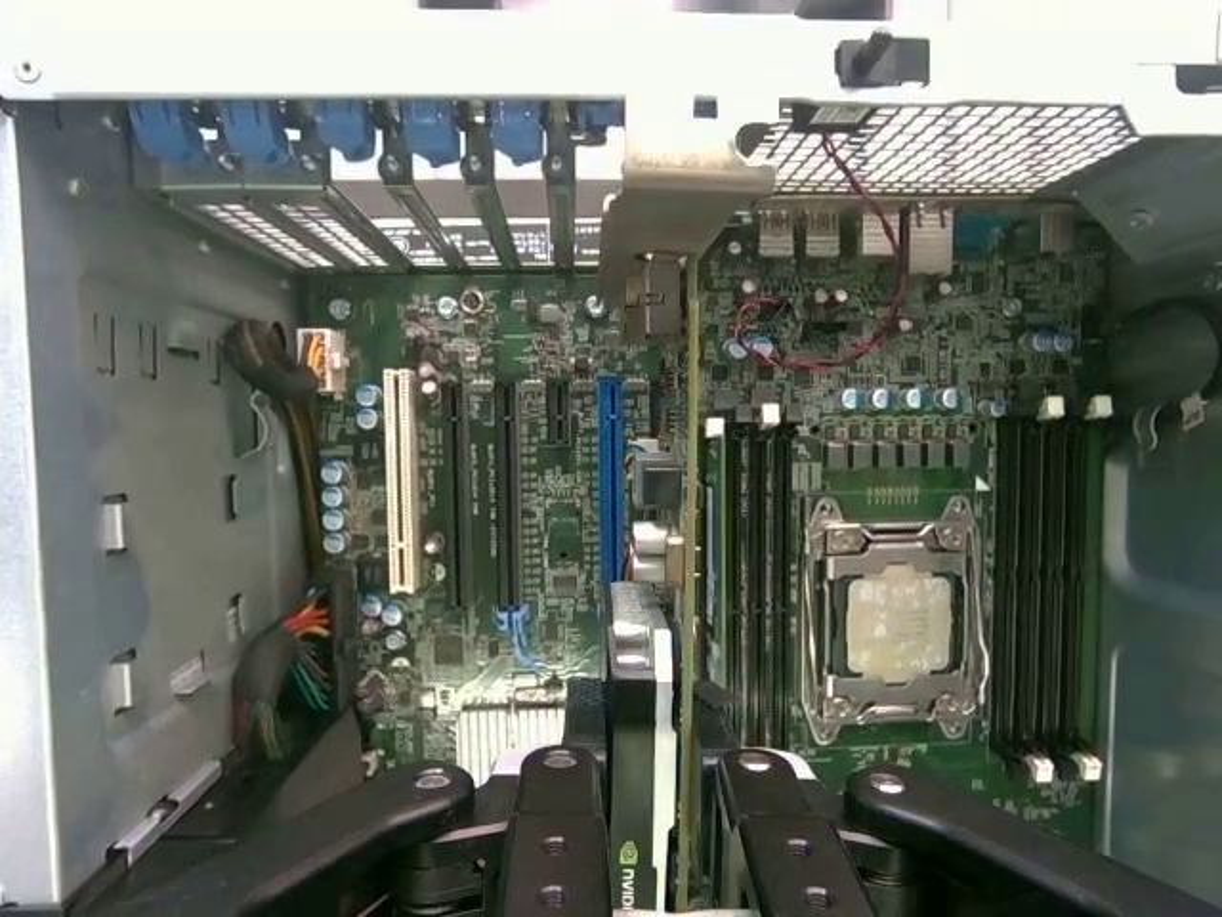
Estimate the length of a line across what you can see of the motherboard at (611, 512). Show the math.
Actual size ≈ 31.6 cm
Opposite edges: (324, 504), (1096, 528)
Size in pixels = √((1096 - 324)² + (528 - 504)²) = 772 px
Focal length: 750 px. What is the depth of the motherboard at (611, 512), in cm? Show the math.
Distance from the camera = focal length · actual size / size in pixels = 750 · 31.6 / 772 = 30.7 cm
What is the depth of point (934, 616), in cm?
30.5
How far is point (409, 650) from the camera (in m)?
0.301
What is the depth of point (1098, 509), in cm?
31.3
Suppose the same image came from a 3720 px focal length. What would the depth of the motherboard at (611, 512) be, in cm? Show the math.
Distance from the camera = focal length · actual size / size in pixels = 3720 · 31.6 / 772 = 152.3 cm
